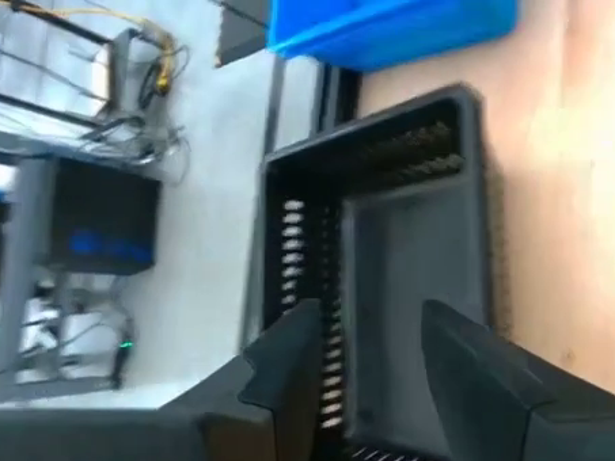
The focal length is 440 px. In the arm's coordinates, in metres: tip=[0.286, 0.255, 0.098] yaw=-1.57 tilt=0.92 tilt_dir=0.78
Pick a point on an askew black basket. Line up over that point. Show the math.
Askew black basket: at (376, 246)
Spot straight below the gripper: (524, 338)
Error right in the picture ~ -0.069 m
Error up in the picture ~ 0.050 m
Picture right, in the arm's axes = (cos(yaw), sin(yaw)) = (cos(-1.57), sin(-1.57)) = (0.001, -1.000)
Picture up, in the arm's axes = (-sin(yaw), cos(yaw)) = (1.000, 0.001)
Move = error right * picture right + error up * picture up = -0.069 * (0.001, -1.000) + 0.050 * (1.000, 0.001) = (0.050, 0.069) m
New position = tip + move = (0.286, 0.255) + (0.050, 0.069) = (0.336, 0.324) m
Length of the move = sqrt(0.050**2 + 0.069**2) = 0.085 m
Lined up already (within 0.02 m)? 0.085 >= 0.02, so no
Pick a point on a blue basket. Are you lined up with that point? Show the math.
Blue basket: at (361, 34)
Spot straight below the gripper: (524, 338)
Error right in the picture ~ -0.042 m
Error up in the picture ~ 0.142 m
Picture right, in the arm's axes = (cos(yaw), sin(yaw)) = (cos(-1.57), sin(-1.57)) = (0.001, -1.000)
Picture up, in the arm's axes = (-sin(yaw), cos(yaw)) = (1.000, 0.001)
Move = error right * picture right + error up * picture up = -0.042 * (0.001, -1.000) + 0.142 * (1.000, 0.001) = (0.142, 0.042) m
New position = tip + move = (0.286, 0.255) + (0.142, 0.042) = (0.428, 0.297) m
Length of the move = sqrt(0.142**2 + 0.042**2) = 0.148 m
Lined up (within 0.02 m)? 0.148 >= 0.02, so no
